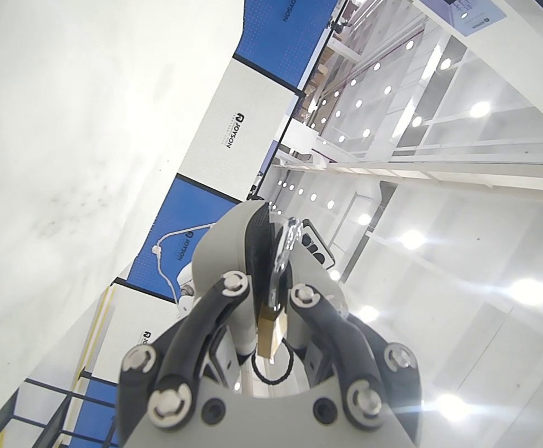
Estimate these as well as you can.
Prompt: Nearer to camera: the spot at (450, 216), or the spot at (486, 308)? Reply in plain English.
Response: the spot at (486, 308)

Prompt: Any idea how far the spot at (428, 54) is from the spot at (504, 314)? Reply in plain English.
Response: ~6.74 m

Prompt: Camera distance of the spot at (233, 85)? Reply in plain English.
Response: It's 3.07 m away.

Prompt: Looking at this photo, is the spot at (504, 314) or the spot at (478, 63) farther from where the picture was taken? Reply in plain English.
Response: The more distant is the spot at (478, 63).

